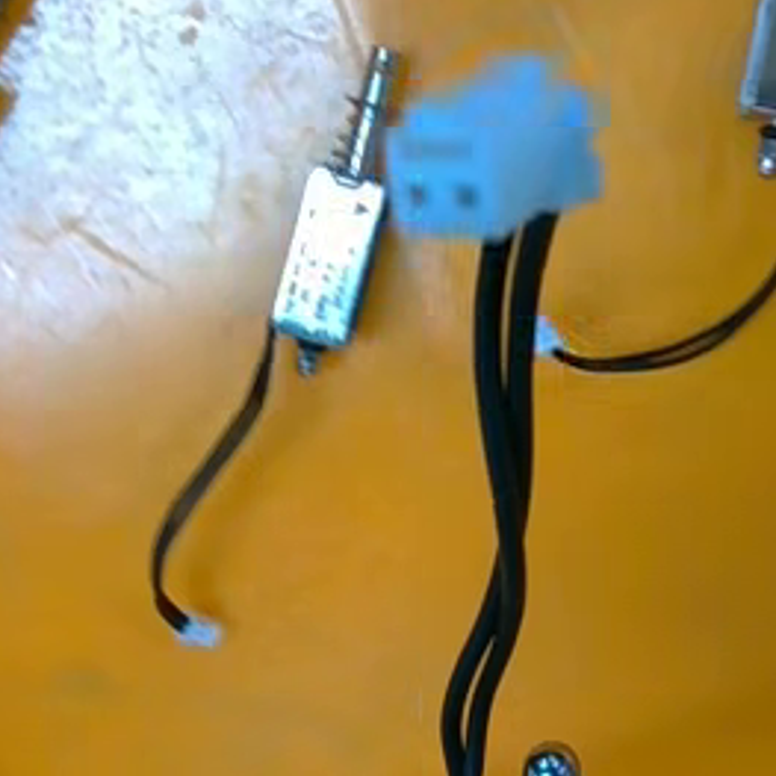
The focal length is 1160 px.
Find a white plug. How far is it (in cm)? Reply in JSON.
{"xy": [497, 146], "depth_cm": 20.6}
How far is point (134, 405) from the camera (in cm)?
22.5
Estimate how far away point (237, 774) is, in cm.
24.8
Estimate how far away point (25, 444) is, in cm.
22.6
